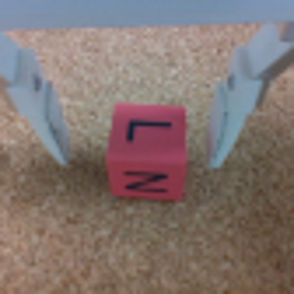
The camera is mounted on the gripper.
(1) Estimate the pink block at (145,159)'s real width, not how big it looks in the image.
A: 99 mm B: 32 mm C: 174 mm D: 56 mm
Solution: B
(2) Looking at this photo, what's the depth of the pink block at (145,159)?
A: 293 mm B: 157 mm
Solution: B
